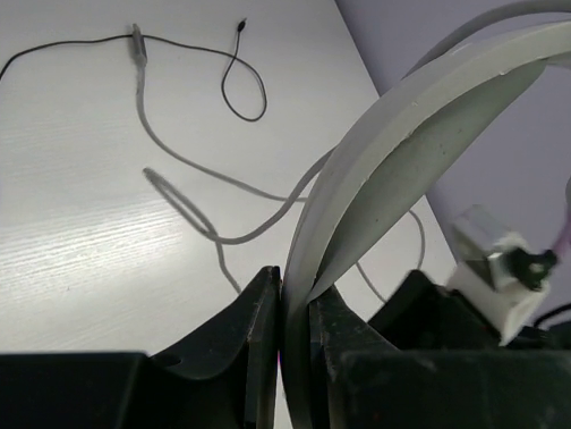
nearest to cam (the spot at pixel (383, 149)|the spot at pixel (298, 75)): The spot at pixel (383, 149)
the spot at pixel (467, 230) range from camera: 26.2 centimetres
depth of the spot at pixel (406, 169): 12.0 centimetres
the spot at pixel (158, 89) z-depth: 55.4 centimetres
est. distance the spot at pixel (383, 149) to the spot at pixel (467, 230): 18.1 centimetres
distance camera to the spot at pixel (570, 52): 10.5 centimetres
